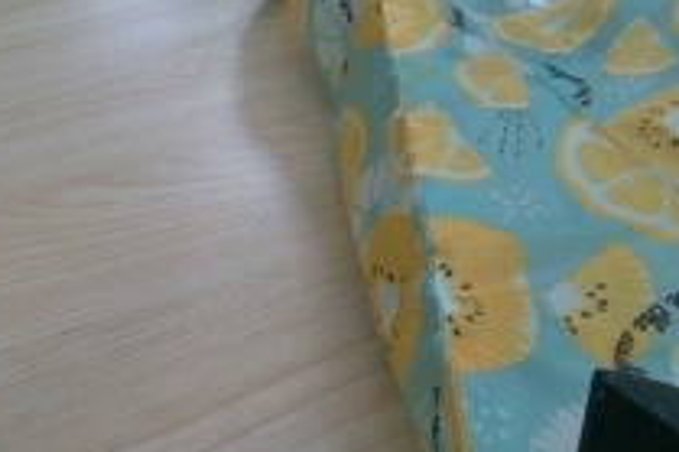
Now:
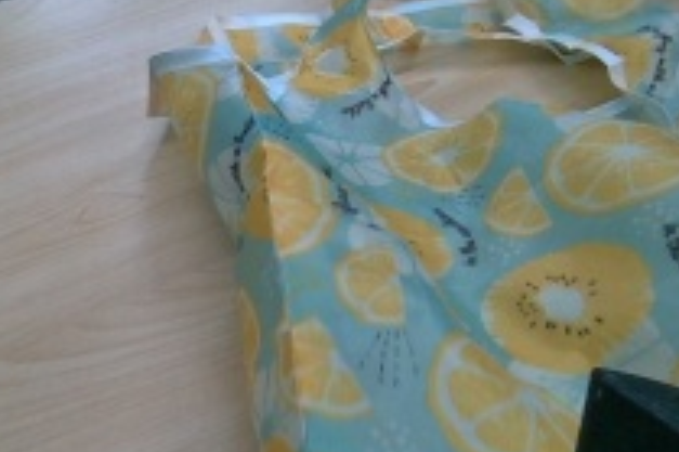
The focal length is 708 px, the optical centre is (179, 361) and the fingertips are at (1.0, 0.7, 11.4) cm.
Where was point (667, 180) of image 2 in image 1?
out of view
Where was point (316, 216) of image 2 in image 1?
[432, 26]
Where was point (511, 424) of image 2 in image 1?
[646, 188]
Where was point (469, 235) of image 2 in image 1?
[583, 83]
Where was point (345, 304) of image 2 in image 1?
[464, 91]
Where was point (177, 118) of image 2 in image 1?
out of view
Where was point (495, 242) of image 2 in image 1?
[612, 84]
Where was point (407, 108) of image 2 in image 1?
out of view
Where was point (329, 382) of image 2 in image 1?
[446, 154]
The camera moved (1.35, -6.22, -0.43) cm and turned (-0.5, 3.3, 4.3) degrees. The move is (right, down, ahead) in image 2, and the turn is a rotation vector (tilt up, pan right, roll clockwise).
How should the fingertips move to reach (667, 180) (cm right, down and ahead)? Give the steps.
Same point in image 1: out of view, so can't triangulate
Depth by eye ~ 20.8 cm
Right of the camera ~ 14.5 cm
Down from the camera ~ -5.4 cm
From the fingertips = (right, down, depth) - fingertips = (14.5, -5.4, 20.8) - (1.0, 0.7, 11.4) = (13.5, -6.1, 9.4) cm
Between the fingers? no
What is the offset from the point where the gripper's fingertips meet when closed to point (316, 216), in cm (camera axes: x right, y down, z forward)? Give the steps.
Same point in image 1: (432, 26)
Lens distortion: small
Without the rotation = (432, 26) rotated by (0.5, -3.3, -4.3) degrees = (362, 8)
Parallax in y = 8 - 216 = -208 px
Pixels from centre = 8 - 361 = -353 px
Depth = (focal length * move down - pixels from centre * move ahead) / parallax = (708 * (-6.22) - (-353) * (-0.43)) / (-208) = (-4403.76 - 151.79) / (-208) = -4555.55 / (-208) = 21.9 cm
Right of the camera = (x - centre x) * depth / focal length = (316 - 179) * 21.9 / 708 = 4.2 cm
Down from the camera = (y - centre y) * depth / focal length = (216 - 361) * 21.9 / 708 = -4.5 cm
From the fingertips = (right, down, depth) - fingertips = (4.2, -4.5, 21.9) - (1.0, 0.7, 11.4) = (3.2, -5.2, 10.5) cm
Between the fingers? no
